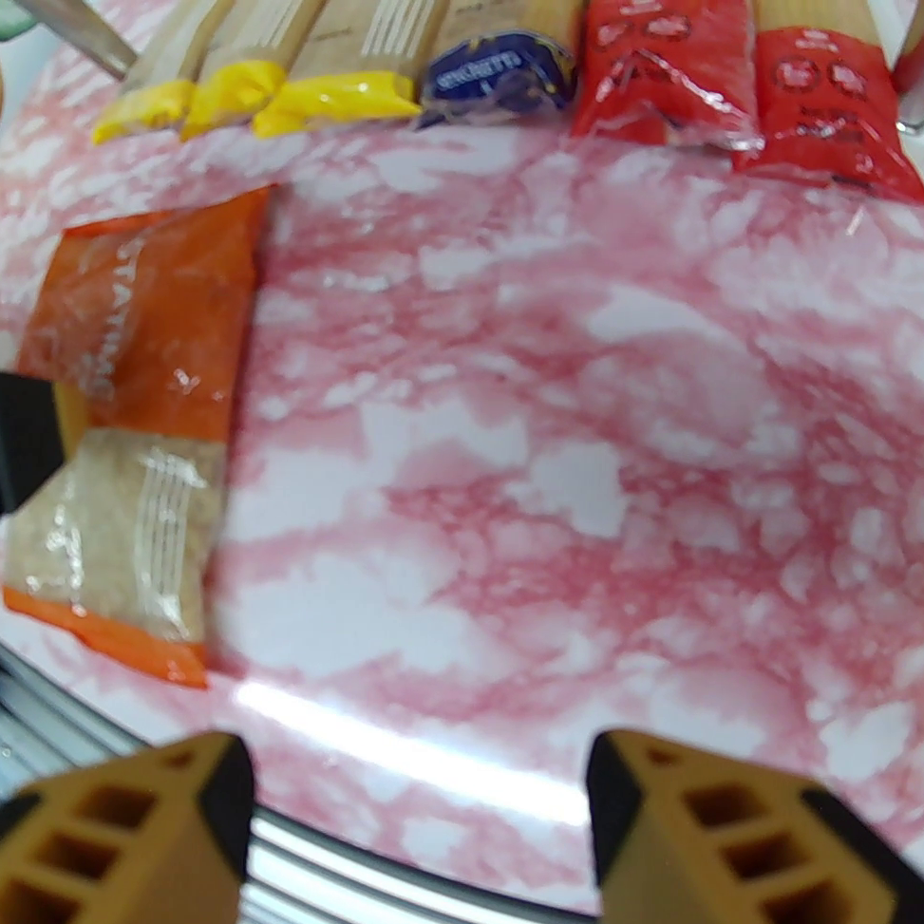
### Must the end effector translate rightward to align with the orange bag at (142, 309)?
Nope

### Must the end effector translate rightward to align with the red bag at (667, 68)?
Yep

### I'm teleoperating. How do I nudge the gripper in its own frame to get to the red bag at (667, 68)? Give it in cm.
Go 8.9 cm to the right, 12.8 cm up and 17.3 cm forward.

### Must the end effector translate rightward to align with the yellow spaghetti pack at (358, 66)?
Nope

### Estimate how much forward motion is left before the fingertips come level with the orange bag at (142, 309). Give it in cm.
Roughly 26.5 cm.

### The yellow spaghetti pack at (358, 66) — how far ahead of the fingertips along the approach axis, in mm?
About 239 mm along the axis.

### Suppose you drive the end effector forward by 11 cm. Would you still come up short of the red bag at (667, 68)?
Yep

